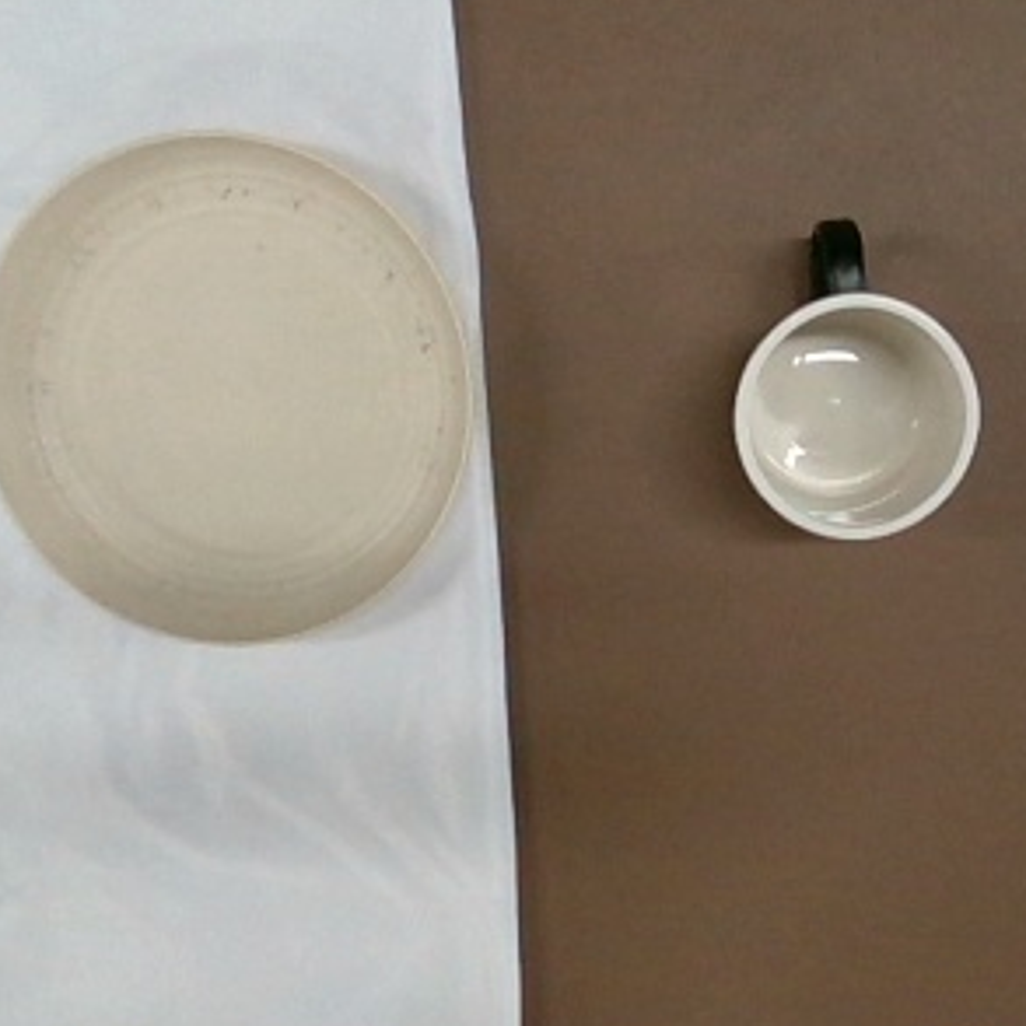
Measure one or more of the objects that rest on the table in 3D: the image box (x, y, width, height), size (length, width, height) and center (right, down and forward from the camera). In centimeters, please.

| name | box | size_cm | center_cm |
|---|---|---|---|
| white mug | [735, 221, 245, 318] | [11.6, 9.6, 4.4] | [14.5, -4.7, 56.1] |

